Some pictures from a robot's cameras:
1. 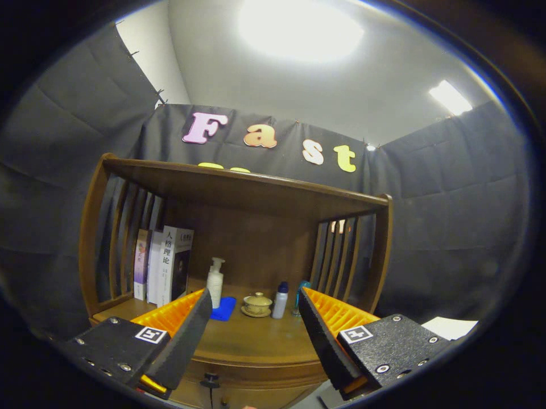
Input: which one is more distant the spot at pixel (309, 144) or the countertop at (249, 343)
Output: spot at pixel (309, 144)
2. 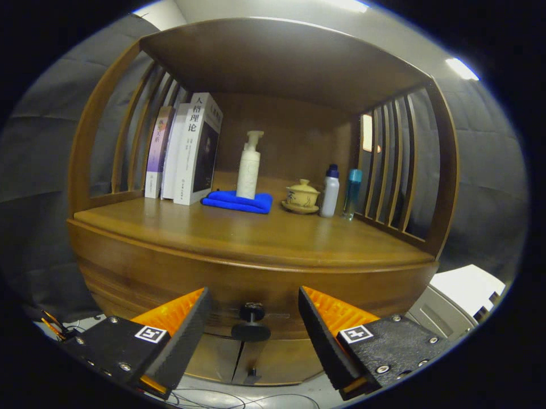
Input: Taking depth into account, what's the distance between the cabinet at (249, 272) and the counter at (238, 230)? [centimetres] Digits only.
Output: 9.0
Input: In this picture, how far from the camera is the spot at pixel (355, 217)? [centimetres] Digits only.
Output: 46.8
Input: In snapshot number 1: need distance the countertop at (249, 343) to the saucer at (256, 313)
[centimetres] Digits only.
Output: 14.4
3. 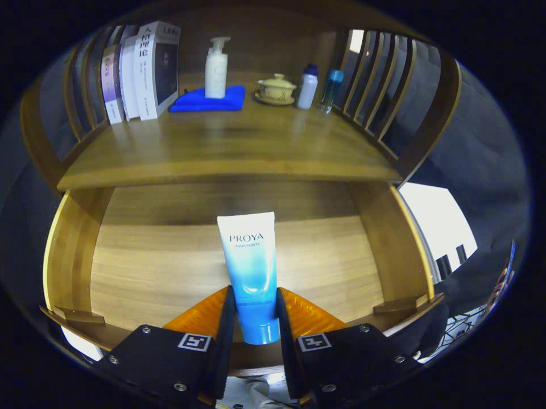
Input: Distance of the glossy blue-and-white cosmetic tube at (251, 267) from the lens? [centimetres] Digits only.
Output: 11.7
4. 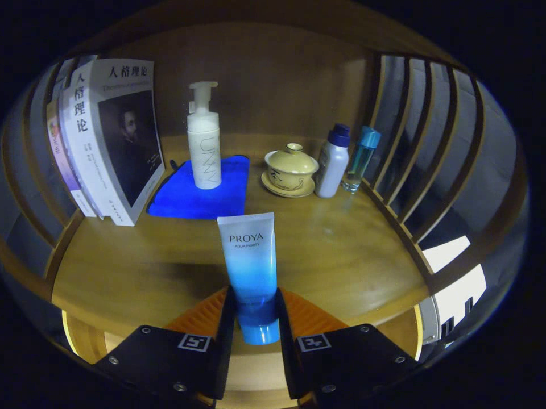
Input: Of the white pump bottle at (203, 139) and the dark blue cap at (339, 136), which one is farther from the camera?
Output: dark blue cap
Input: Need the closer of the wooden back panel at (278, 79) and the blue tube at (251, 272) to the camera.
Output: blue tube
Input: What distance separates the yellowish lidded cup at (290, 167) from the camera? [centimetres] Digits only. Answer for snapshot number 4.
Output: 25.6
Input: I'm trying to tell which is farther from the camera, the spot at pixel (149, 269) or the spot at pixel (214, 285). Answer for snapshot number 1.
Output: spot at pixel (214, 285)
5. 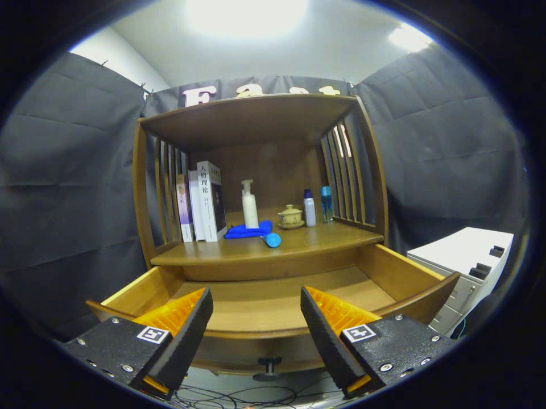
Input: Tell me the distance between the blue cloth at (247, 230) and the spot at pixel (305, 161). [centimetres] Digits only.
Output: 38.6
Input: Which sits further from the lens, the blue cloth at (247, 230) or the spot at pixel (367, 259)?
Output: blue cloth at (247, 230)
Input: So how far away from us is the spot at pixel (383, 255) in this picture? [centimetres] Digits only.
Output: 32.5
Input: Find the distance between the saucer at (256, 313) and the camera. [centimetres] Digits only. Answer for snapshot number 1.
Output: 43.2
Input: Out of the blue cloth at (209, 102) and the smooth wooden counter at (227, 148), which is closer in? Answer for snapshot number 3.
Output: smooth wooden counter
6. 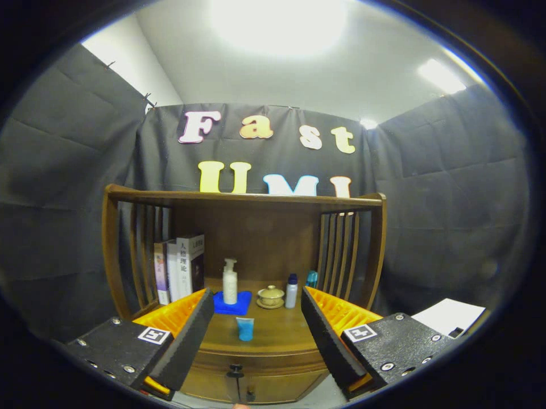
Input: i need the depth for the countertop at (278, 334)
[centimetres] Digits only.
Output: 35.3
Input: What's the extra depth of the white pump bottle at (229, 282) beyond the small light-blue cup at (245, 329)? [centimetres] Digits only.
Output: 17.5
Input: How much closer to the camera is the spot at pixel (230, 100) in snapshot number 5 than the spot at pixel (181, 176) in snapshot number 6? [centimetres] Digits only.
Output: 72.7
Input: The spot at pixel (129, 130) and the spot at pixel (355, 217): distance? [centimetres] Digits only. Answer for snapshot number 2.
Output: 56.9
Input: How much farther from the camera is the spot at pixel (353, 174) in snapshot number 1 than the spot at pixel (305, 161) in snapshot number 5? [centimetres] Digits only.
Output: 62.9
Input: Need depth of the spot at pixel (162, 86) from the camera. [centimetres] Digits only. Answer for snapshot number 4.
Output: 20.6
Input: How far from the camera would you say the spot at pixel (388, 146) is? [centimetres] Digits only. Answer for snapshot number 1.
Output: 126.7
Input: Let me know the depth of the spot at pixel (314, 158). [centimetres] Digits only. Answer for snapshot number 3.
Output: 24.3
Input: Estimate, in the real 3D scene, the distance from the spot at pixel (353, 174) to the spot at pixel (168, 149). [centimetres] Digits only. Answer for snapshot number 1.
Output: 134.4
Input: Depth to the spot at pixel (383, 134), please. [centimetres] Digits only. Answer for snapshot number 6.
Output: 120.2
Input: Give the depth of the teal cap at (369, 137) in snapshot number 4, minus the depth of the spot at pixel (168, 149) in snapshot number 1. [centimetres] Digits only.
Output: -76.3
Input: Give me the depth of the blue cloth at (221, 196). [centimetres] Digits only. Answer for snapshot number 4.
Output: 25.0
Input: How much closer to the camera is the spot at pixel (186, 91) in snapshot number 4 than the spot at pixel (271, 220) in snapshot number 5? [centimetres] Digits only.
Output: 47.7
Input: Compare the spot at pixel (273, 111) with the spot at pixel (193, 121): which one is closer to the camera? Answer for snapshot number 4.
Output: spot at pixel (193, 121)
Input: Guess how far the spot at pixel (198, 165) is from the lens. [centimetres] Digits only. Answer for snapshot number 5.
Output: 50.4
